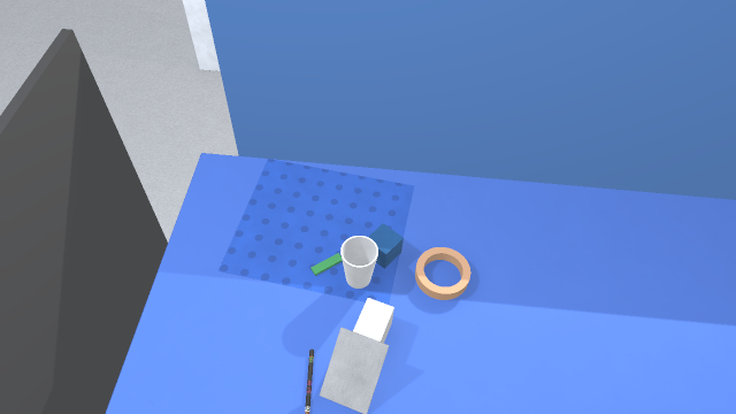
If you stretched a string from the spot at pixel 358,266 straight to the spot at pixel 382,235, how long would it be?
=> 5 inches
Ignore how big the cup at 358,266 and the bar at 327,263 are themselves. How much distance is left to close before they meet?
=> 1 inch
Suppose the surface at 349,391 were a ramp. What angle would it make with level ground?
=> 41°
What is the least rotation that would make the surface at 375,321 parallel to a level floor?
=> 0°
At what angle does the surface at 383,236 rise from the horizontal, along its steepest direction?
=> 0°
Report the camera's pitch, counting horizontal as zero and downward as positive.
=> 52°
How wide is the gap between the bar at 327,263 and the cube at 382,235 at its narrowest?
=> 2 inches
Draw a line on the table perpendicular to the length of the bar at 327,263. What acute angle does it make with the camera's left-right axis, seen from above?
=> 54°
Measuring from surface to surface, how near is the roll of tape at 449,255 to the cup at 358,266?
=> 3 inches
